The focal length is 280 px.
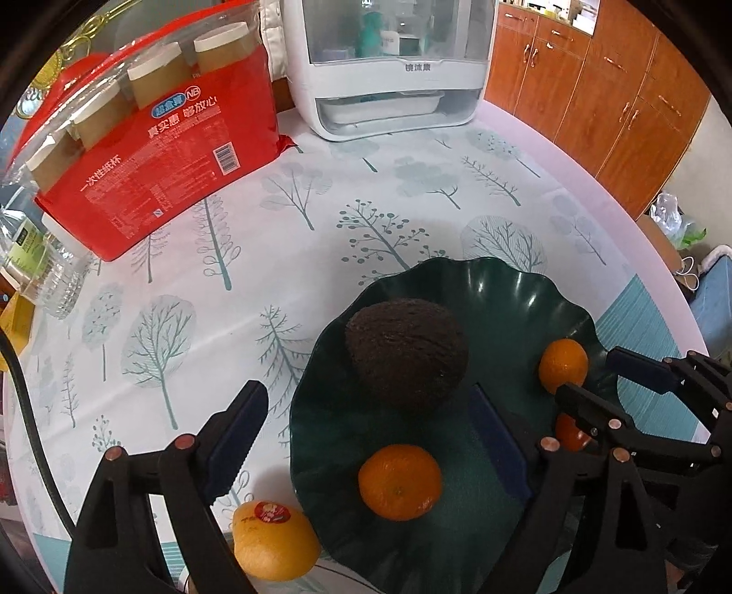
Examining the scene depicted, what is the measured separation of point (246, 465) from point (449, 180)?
323 millimetres

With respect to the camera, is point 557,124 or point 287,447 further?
point 557,124

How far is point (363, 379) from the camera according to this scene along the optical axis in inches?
5.82

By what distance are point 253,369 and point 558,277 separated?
0.902ft

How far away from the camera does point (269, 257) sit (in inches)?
9.19

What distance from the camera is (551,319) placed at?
18.3cm

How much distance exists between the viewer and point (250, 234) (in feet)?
0.81

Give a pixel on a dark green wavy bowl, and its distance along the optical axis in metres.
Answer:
[517, 291], 0.191 metres

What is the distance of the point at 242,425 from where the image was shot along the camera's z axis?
0.09 m

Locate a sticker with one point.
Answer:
(272, 511)

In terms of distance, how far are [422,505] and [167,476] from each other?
0.401 feet

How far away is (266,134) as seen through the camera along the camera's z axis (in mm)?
263

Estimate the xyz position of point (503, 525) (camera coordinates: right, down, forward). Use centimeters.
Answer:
(9.2, 14.4, 12.9)

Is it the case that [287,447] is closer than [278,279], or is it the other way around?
[287,447]

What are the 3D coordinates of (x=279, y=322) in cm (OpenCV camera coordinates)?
(-6.4, 1.0, 20.6)

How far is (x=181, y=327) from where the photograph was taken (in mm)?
206

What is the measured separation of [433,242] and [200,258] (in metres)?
0.22

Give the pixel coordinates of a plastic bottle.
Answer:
(58, 273)

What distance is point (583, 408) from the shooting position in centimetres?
10.4

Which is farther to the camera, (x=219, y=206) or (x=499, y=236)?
(x=219, y=206)

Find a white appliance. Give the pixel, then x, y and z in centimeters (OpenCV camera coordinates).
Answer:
(390, 68), at (2.7, -25.4, 21.5)

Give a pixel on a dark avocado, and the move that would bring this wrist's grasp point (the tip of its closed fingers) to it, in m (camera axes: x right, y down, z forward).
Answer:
[406, 351], offset (0.020, -0.014, 0.004)
